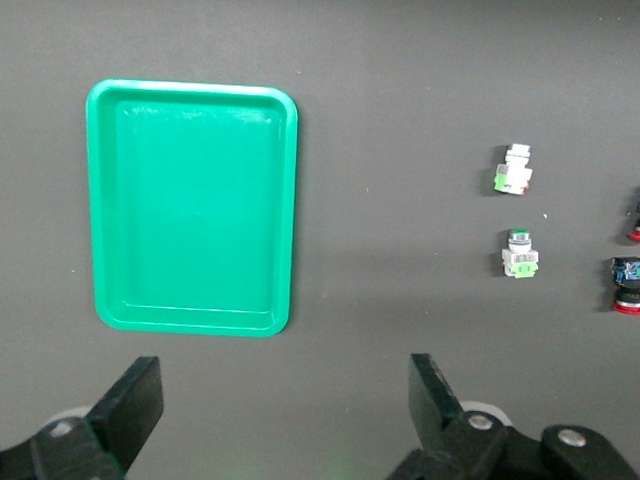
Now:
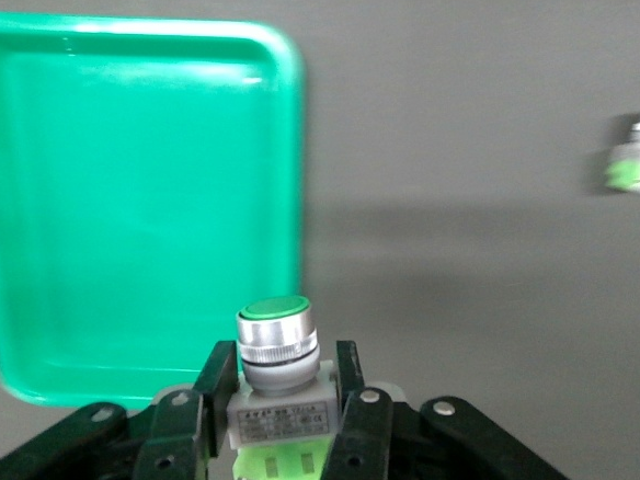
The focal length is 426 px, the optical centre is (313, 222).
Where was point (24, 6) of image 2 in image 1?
[131, 74]
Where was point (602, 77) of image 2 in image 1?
[483, 122]
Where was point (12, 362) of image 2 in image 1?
[104, 300]
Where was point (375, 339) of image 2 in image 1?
[345, 290]
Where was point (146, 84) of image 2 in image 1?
[202, 122]
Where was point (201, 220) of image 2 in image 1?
[232, 208]
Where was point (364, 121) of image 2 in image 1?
[337, 146]
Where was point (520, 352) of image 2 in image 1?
[441, 300]
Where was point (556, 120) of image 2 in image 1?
[457, 148]
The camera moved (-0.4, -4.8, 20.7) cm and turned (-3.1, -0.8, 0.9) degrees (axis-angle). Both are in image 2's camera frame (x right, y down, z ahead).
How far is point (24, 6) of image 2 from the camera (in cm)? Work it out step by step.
In image 1: (131, 74)
Lens distortion: small
With the camera's turn undone = (131, 74) rotated by (3.1, 0.8, -0.9) degrees = (132, 52)
Parallax in x = 132 - 24 = 108 px
Pixels from centre = 132 - 313 = -181 px
Depth = (focal length * move right - pixels from centre * move ahead) / parallax = (426 * (-0.4) - (-181) * 20.7) / 108 = (-170.4 - (-3746.7)) / 108 = 3576.3 / 108 = 33.1 cm
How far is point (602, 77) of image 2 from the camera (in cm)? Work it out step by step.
In image 1: (483, 122)
Lens distortion: small
With the camera's turn undone = (483, 122) rotated by (3.1, 0.8, -0.9) degrees = (491, 94)
Parallax in x = 491 - 602 = -111 px
Pixels from centre = 491 - 313 = 178 px
Depth = (focal length * move right - pixels from centre * move ahead) / parallax = (426 * (-0.4) - 178 * 20.7) / (-111) = (-170.4 - 3684.6) / (-111) = -3855 / (-111) = 34.7 cm
